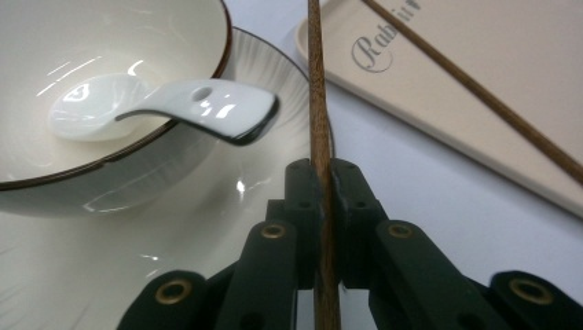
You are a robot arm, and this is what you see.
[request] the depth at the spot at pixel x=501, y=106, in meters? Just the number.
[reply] 0.197
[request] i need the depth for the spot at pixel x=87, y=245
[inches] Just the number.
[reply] 5.2
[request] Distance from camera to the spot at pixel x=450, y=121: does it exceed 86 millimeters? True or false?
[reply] true
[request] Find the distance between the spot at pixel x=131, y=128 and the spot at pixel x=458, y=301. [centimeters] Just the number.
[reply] 13.6
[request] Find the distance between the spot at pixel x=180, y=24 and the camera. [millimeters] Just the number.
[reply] 134
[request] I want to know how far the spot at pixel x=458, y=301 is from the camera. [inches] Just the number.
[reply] 2.0
